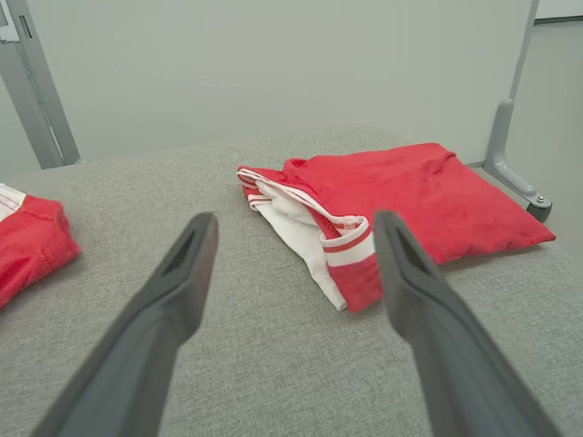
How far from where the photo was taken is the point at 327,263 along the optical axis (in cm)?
23.6

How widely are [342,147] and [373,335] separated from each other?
269 millimetres

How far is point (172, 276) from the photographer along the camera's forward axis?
85mm

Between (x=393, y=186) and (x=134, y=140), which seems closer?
(x=393, y=186)

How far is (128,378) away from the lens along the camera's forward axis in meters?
0.07

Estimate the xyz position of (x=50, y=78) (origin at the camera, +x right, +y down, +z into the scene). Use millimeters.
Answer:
(-417, -242, 643)

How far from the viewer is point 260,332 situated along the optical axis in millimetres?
235

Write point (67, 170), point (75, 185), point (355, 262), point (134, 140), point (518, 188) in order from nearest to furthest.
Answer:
point (355, 262), point (75, 185), point (67, 170), point (134, 140), point (518, 188)

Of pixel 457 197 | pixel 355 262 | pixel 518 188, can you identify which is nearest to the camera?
pixel 355 262

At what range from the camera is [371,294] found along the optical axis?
231 millimetres

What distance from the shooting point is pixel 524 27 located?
32.27 inches

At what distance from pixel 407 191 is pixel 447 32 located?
634 mm

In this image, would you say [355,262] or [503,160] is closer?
[355,262]

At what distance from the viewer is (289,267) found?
0.28m

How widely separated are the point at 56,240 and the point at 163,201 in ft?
0.33

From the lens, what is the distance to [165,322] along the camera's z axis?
0.08 meters

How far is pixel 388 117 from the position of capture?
0.86 meters

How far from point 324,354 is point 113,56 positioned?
64.4 cm

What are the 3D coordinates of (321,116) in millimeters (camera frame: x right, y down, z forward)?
(63, -215, 812)

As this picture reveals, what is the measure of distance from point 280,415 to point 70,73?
2.241 ft

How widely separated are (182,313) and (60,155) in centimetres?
76.8

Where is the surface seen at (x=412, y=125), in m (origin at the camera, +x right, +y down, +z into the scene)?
(0.276, -0.212, 0.885)

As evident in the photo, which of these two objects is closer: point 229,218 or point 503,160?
point 229,218
